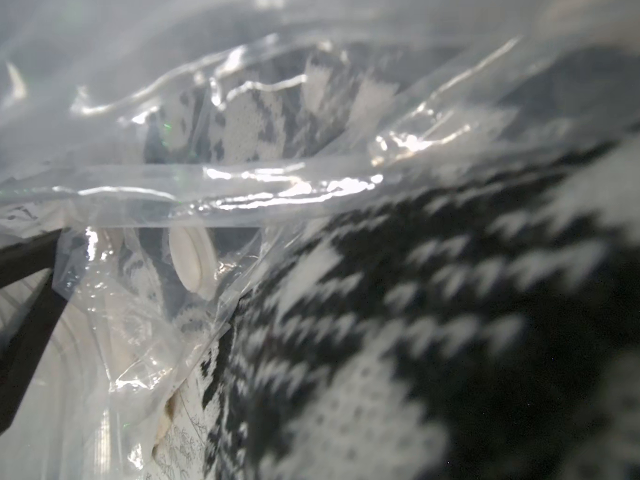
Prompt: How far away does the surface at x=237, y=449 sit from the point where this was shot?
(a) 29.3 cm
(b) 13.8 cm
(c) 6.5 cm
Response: c

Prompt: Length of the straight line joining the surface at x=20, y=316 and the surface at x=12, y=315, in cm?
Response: 0.4 cm

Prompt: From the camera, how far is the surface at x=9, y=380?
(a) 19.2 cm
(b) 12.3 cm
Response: b

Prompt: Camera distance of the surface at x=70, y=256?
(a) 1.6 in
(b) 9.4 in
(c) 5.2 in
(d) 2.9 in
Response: c

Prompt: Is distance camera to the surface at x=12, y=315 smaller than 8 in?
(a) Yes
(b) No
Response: a

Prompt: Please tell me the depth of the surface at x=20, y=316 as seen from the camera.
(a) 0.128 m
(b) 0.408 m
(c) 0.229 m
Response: a

